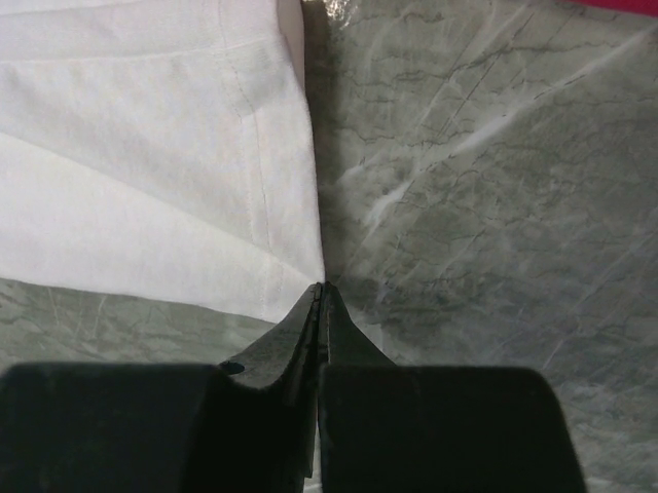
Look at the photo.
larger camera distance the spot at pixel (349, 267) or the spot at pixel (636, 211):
spot at pixel (349, 267)
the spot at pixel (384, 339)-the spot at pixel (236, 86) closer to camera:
spot at pixel (236, 86)
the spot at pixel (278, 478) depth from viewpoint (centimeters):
6.4
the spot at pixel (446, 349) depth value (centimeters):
15.4
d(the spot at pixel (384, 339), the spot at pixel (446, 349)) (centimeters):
2.4
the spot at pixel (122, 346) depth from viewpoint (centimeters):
20.6
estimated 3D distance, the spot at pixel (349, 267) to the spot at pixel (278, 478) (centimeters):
9.3
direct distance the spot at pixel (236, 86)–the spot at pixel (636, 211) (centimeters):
13.2
